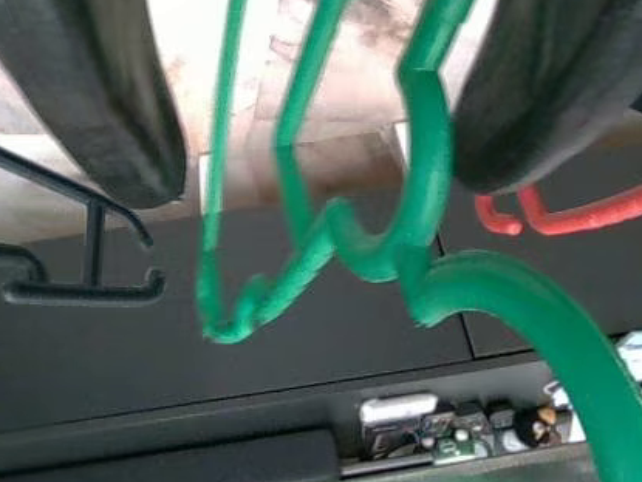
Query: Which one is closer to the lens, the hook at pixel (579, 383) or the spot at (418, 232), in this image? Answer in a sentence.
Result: Depth-wise, of the hook at pixel (579, 383) and the spot at (418, 232), the nearer is the hook at pixel (579, 383).
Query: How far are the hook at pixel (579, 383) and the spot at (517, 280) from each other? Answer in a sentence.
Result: The actual distance between the hook at pixel (579, 383) and the spot at (517, 280) is close to 14 mm.
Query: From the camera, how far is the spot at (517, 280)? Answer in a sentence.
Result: The spot at (517, 280) sits 78 mm from the camera.
